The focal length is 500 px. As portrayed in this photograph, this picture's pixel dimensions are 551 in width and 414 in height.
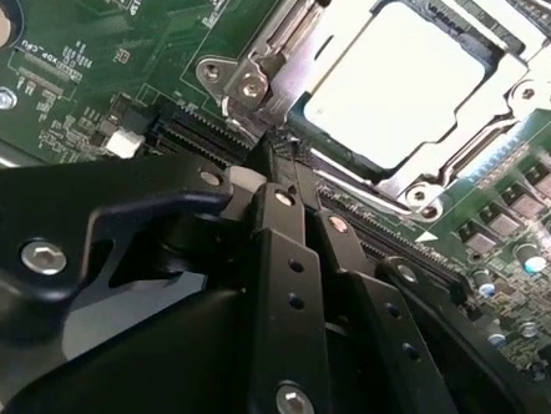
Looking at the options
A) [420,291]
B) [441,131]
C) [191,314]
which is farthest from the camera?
[441,131]

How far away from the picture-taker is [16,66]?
15.1 cm

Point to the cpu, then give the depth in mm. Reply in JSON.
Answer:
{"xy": [398, 81], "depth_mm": 147}

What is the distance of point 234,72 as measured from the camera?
0.149m

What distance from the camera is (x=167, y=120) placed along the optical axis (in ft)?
0.509

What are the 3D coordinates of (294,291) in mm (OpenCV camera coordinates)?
(3, 14, 86)

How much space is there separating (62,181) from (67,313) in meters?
0.025

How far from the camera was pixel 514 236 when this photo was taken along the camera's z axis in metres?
0.193

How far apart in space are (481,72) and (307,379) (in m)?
0.114

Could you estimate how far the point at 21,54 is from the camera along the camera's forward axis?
5.83 inches

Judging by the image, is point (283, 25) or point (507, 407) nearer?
point (507, 407)

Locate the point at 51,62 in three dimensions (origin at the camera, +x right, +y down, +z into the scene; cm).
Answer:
(-7.1, -4.5, 15.0)

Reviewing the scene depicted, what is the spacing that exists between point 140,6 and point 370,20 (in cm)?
6.6

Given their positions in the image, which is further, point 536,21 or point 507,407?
point 536,21

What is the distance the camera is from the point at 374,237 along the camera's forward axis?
0.627ft

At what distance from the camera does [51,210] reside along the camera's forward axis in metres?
0.077

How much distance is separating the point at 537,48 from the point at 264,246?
111 millimetres

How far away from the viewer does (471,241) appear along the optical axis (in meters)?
0.185
